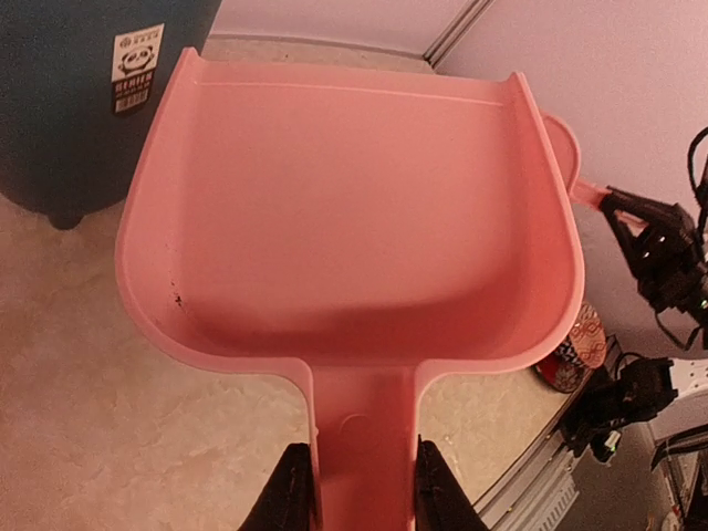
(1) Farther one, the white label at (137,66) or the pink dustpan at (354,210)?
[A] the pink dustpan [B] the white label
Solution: B
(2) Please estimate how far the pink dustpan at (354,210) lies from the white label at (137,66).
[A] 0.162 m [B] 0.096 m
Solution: A
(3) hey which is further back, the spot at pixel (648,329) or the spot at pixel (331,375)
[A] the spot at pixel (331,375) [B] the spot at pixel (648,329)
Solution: B
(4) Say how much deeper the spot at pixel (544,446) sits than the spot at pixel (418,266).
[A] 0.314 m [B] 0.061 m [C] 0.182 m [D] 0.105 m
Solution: A
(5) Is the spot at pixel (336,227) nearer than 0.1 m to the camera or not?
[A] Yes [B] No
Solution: B
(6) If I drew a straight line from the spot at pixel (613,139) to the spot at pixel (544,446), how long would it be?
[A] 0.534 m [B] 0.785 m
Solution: A
